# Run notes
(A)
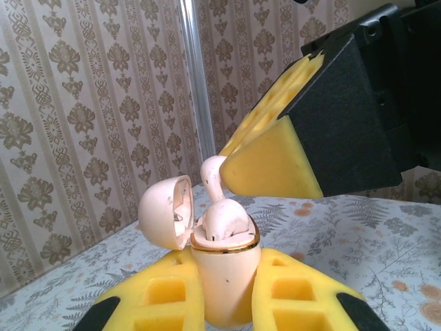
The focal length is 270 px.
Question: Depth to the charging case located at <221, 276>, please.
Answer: approximately 7.4 cm

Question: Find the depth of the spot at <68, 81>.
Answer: approximately 60.9 cm

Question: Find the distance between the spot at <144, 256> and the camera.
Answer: approximately 57.2 cm

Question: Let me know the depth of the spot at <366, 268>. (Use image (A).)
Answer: approximately 45.3 cm

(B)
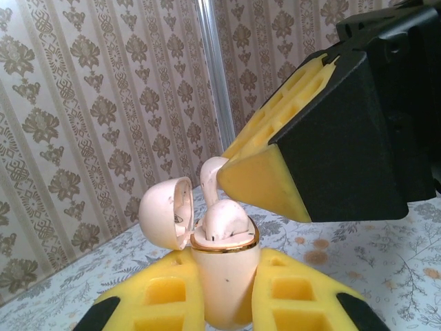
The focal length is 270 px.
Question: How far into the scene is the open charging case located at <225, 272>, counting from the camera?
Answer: approximately 7.4 cm

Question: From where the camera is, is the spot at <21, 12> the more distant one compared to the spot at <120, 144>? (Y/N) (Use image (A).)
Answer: N

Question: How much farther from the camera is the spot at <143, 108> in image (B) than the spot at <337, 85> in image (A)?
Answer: 65.2 cm

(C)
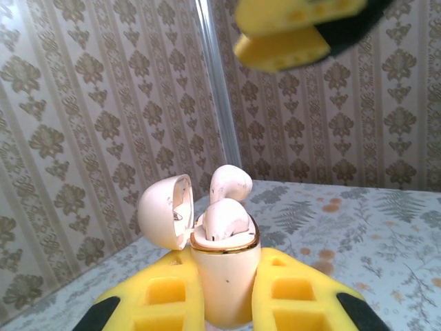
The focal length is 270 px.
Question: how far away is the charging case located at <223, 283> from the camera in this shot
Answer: approximately 7.8 cm

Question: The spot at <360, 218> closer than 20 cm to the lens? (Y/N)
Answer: N

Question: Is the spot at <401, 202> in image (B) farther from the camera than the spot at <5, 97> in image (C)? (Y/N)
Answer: N

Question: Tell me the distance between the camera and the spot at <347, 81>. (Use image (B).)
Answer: approximately 7.7 cm

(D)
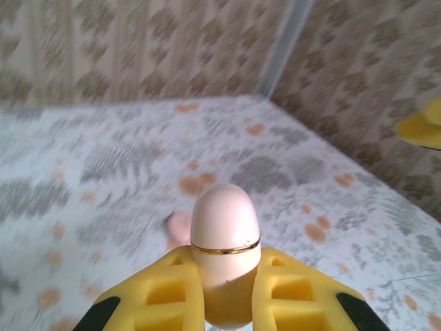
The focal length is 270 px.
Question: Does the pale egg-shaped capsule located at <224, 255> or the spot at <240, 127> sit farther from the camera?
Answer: the spot at <240, 127>

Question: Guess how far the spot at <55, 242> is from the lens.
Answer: approximately 30.1 cm

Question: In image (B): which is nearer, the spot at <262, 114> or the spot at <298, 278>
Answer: the spot at <298, 278>

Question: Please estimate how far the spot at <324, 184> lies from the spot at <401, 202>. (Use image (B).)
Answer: approximately 2.8 cm

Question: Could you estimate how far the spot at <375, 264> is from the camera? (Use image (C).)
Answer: approximately 44.1 cm

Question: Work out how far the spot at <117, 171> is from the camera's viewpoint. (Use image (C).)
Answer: approximately 68.7 cm

